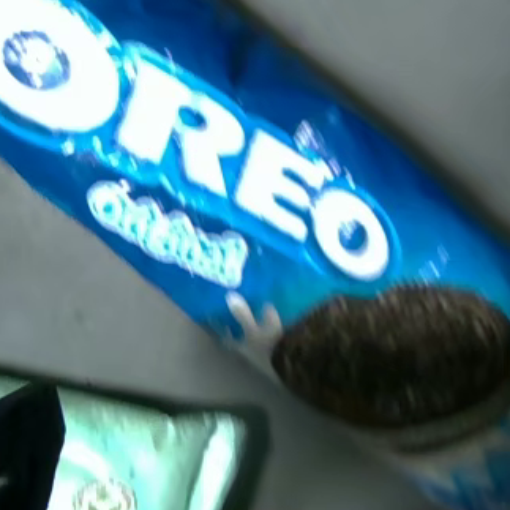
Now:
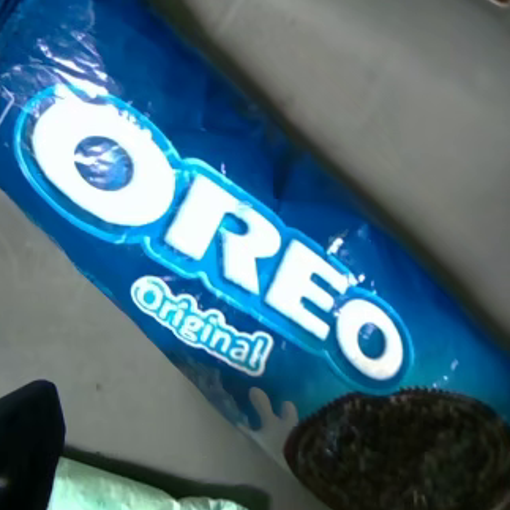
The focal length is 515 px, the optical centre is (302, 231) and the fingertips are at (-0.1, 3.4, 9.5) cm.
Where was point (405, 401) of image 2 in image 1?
[393, 299]
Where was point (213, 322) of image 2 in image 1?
[180, 231]
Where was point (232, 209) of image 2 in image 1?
[187, 101]
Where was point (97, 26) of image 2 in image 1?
out of view
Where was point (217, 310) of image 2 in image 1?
[183, 217]
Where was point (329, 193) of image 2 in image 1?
[292, 76]
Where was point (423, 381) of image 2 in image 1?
[413, 276]
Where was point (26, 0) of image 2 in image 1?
out of view
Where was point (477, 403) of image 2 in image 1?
[471, 296]
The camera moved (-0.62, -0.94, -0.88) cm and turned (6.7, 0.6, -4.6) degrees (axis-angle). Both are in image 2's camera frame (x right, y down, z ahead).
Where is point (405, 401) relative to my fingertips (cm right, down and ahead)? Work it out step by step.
In image 1: (393, 299)
Lens distortion: small
With the camera's turn undone = (393, 299) rotated by (-6.7, -0.6, 4.6) degrees = (381, 368)
Parallax in y = 368 - 401 = -33 px
Pixels from centre = 368 - 231 = 137 px
Depth = (focal length * move down - pixels from centre * move ahead) / parallax = (515 * (-0.94) - 137 * (-0.88)) / (-33) = (-484.1 - (-120.56)) / (-33) = -363.54 / (-33) = 11.0 cm
Right of the camera = (x - centre x) * depth / focal length = (405 - 302) * 11.0 / 515 = 2.2 cm
Down from the camera = (y - centre y) * depth / focal length = (401 - 231) * 11.0 / 515 = 3.6 cm
From the fingertips = (right, down, depth) - fingertips = (2.2, 3.6, 11.0) - (-0.1, 3.4, 9.5) = (2.3, 0.2, 1.5) cm
Between the fingers? maybe
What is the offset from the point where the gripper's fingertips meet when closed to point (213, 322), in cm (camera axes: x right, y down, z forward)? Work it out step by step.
In image 1: (180, 231)
Lens distortion: small
With the camera's turn undone = (180, 231) rotated by (-6.7, -0.6, 4.6) degrees = (172, 281)
Parallax in x = 172 - 213 = -41 px
Pixels from centre = 172 - 302 = -130 px
Depth = (focal length * move right - pixels from centre * move ahead) / parallax = (515 * (-0.62) - (-130) * (-0.88)) / (-41) = (-319.3 - 114.4) / (-41) = -433.7 / (-41) = 10.6 cm
Right of the camera = (x - centre x) * depth / focal length = (213 - 302) * 10.6 / 515 = -1.8 cm
Down from the camera = (y - centre y) * depth / focal length = (322 - 231) * 10.6 / 515 = 1.9 cm
From the fingertips = (right, down, depth) - fingertips = (-1.8, 1.9, 10.6) - (-0.1, 3.4, 9.5) = (-1.7, -1.5, 1.1) cm
Between the fingers? no
